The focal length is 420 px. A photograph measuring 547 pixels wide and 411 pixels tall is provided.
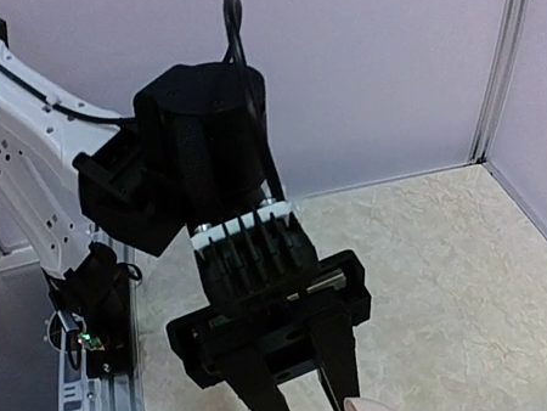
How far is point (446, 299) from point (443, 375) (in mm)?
124

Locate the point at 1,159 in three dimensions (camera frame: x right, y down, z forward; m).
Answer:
(-0.280, -0.051, 0.365)

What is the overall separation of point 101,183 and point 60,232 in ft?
0.72

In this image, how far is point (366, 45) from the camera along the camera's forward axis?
0.63 metres

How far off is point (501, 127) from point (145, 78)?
2.225 feet

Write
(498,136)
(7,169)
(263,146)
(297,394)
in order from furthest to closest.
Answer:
(498,136)
(297,394)
(7,169)
(263,146)

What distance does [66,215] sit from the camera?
44.0 cm

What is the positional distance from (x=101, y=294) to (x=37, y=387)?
0.631 feet

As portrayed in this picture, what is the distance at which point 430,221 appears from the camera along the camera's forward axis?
26.89 inches

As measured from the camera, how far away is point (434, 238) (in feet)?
2.15

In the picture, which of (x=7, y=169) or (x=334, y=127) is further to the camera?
(x=334, y=127)

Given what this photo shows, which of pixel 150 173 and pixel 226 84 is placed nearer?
pixel 226 84

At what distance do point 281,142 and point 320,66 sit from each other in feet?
0.49

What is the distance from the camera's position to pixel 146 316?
0.58 m

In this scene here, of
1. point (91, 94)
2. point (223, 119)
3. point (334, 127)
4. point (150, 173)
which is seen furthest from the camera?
point (334, 127)

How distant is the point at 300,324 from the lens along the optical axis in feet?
0.60

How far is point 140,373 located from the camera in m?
0.51

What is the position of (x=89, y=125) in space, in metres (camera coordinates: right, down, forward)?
(-0.136, -0.060, 0.283)

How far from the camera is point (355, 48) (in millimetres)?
627

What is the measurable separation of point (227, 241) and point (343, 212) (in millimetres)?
603

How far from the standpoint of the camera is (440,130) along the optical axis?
0.78m

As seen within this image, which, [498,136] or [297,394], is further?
[498,136]

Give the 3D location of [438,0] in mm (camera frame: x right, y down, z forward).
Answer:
(267, -345, 595)
